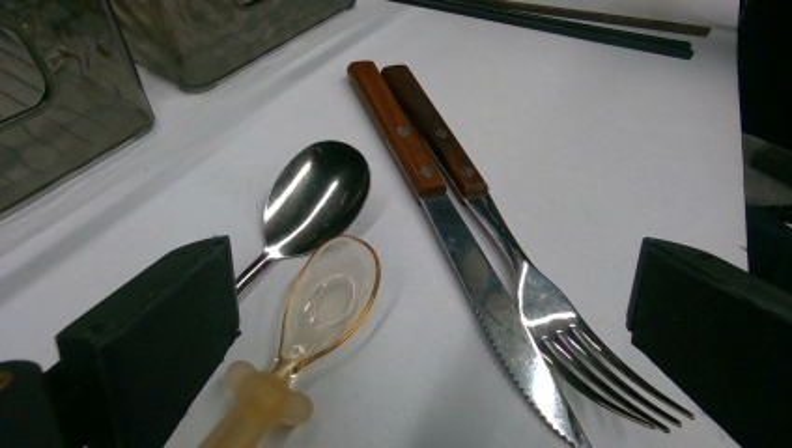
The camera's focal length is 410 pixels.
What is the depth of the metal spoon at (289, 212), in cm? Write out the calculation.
Physical span ≈ 3.0 cm
Endpoints: (269, 192), (321, 244)
Span in the image = √((321 − 269)² + (244 − 192)²) = 74 px
Depth = focal length × physical span / span in the image = 410 × 3.0 / 74 = 16.6 cm
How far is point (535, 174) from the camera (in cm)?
20.2
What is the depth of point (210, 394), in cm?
12.1
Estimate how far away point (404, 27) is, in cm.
27.8
